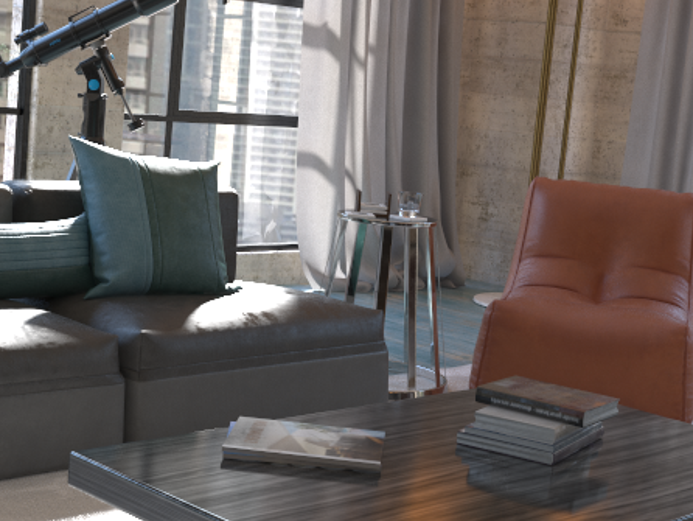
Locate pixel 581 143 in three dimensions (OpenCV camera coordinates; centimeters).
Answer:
(132, -65, 777)

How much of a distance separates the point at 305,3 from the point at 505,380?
3.83 meters

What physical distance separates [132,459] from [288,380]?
1.46m

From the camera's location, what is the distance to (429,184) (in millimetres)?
7265

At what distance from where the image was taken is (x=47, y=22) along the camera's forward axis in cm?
578

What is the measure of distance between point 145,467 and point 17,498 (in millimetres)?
833

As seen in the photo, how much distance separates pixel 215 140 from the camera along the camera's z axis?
6.63 m

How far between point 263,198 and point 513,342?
243cm

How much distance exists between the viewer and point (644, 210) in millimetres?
5256

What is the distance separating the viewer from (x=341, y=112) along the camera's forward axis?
6809mm

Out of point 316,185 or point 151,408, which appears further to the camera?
point 316,185

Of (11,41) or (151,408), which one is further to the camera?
(11,41)

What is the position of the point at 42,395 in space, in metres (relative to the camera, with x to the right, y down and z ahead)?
(-0.78, 0.35, 3.51)

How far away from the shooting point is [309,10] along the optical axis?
6678mm

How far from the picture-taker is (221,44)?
6.56m

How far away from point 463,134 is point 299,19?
4.57ft

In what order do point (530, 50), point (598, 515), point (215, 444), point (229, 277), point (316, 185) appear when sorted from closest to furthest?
point (598, 515) → point (215, 444) → point (229, 277) → point (316, 185) → point (530, 50)

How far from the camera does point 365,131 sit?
270 inches

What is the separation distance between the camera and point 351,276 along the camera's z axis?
4742 mm

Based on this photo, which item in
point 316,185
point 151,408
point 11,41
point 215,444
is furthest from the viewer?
point 316,185

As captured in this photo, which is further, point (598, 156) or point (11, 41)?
point (598, 156)

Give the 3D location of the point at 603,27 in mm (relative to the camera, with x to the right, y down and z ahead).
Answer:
(1434, -1301, 7738)

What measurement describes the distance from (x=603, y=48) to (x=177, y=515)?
19.1 feet
